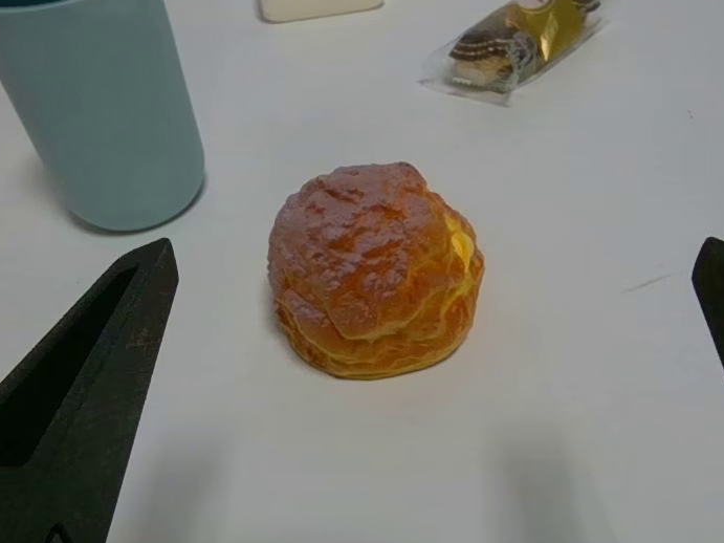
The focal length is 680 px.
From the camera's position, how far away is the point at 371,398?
23.0cm

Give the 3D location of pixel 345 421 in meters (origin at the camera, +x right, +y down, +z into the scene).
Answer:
(-0.006, 0.049, 0.223)

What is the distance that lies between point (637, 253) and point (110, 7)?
0.733ft

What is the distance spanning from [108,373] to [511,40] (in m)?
0.34

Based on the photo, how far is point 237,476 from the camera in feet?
0.69

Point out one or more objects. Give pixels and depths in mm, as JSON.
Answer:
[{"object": "brown bun", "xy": [374, 268], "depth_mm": 206}]

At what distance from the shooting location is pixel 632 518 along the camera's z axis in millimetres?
188

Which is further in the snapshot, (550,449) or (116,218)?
(116,218)

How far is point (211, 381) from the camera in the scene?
0.24 meters

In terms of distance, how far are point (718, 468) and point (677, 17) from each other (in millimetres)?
355

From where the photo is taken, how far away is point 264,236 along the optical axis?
1.001ft

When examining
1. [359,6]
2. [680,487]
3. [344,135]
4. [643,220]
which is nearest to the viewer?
[680,487]

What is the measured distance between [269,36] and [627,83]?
242 mm

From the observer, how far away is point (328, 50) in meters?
0.46

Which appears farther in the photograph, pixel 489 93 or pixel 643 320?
pixel 489 93

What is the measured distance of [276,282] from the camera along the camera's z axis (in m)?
0.23

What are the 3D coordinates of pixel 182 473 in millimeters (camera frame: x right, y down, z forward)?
(-56, 63, 213)

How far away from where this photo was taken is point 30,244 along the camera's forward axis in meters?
0.32
